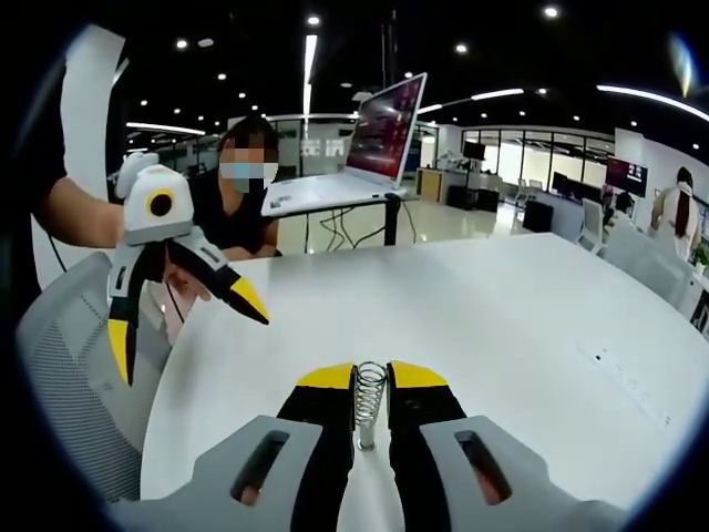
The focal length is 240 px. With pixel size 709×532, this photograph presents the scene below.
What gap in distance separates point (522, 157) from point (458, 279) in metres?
5.854

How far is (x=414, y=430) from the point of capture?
5.5 cm

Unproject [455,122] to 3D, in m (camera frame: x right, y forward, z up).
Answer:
(2.420, 5.044, 3.650)

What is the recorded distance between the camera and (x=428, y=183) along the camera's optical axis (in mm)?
4727

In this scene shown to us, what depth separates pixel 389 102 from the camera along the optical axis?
1.446 feet

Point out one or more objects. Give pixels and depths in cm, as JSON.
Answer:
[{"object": "spring", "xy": [368, 392], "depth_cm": 11.1}]

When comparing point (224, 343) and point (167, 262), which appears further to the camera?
point (224, 343)

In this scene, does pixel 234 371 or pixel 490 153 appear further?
pixel 490 153

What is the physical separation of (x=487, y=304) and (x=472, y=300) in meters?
0.028

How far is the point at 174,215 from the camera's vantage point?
157mm

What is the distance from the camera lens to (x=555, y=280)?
413mm

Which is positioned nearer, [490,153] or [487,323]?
[487,323]

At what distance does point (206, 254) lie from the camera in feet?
0.631

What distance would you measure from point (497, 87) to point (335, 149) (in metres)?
3.867

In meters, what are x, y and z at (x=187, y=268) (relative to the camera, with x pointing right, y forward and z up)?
(-0.173, 0.184, -0.007)

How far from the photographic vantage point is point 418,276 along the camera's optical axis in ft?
1.447

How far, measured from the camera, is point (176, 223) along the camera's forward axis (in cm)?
16.2

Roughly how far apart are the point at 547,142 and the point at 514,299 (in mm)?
5817
